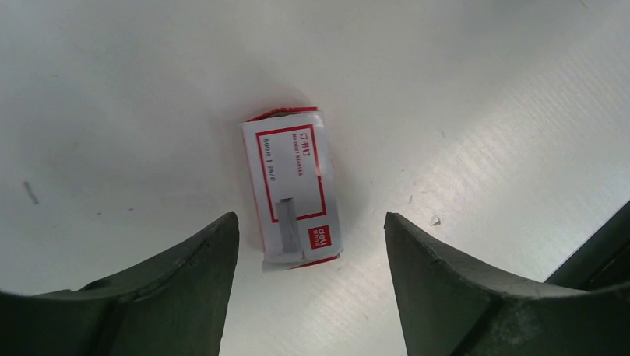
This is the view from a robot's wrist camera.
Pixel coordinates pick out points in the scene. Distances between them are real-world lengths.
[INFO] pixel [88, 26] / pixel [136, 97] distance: 38 mm
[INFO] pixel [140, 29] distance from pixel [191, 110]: 44 mm
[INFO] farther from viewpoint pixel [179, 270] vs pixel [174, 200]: Pixel [174, 200]
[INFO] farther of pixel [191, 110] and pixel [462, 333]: Pixel [191, 110]
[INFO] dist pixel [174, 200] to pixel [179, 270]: 93 mm
